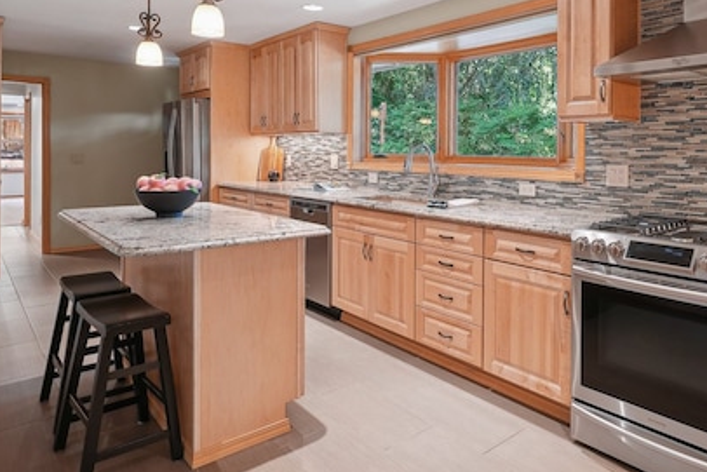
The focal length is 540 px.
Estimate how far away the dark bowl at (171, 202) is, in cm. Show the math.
Edge pixels: (136, 198), (199, 196)
Actual size ≈ 29.8 cm
Size in the image = √((199 - 136)² + (198 - 196)²) = 63 px
Distance = focal length · actual size / size in the image = 540 · 29.8 / 63 = 255.4 cm
